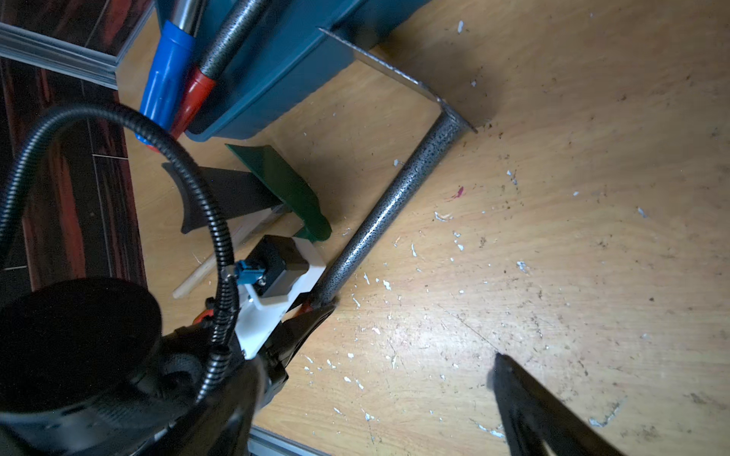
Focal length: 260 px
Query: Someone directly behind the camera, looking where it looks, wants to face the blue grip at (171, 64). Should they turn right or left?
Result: left
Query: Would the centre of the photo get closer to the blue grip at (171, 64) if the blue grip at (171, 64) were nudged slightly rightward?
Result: yes
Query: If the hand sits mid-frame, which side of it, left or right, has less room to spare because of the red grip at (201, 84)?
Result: left
